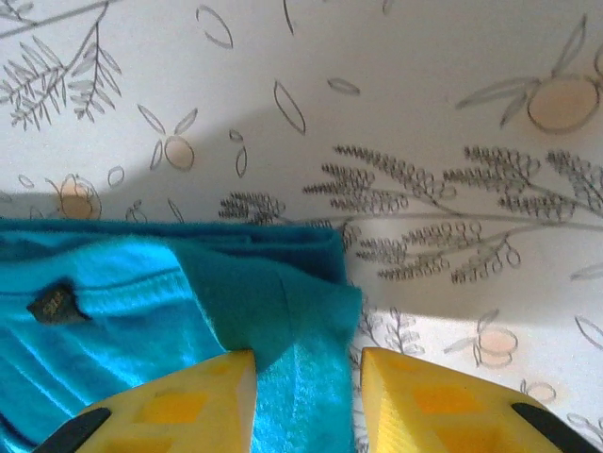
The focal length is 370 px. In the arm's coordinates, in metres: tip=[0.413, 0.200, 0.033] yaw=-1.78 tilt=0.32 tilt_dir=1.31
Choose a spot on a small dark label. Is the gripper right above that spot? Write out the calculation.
Small dark label: at (55, 304)
Spot straight below the gripper: (317, 346)
Gap right in the picture: about -0.085 m
Gap up in the picture: about 0.001 m
Picture right, in the arm's axes = (cos(yaw), sin(yaw)) = (cos(-1.78), sin(-1.78)) = (-0.208, -0.978)
Picture up, in the arm's axes = (-sin(yaw), cos(yaw)) = (0.978, -0.208)
Move = gap right * picture right + gap up * picture up = -0.085 * (-0.208, -0.978) + 0.001 * (0.978, -0.208) = (0.019, 0.083) m
Goal = tip + move = (0.413, 0.200) + (0.019, 0.083) = (0.432, 0.283) m
Length of the move = sqrt(0.019^2 + 0.083^2) = 0.085 m
Lined up (within 0.02 m)? 0.085 >= 0.02, so no
